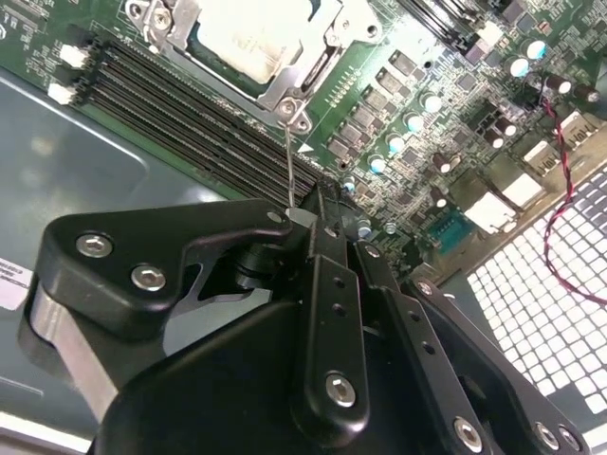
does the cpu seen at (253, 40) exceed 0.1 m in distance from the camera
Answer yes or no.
yes
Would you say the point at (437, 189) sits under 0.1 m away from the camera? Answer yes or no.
no
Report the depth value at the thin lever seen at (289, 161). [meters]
approximately 0.207 m
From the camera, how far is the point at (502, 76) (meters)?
approximately 0.183 m
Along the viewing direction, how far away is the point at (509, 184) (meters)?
approximately 0.187 m
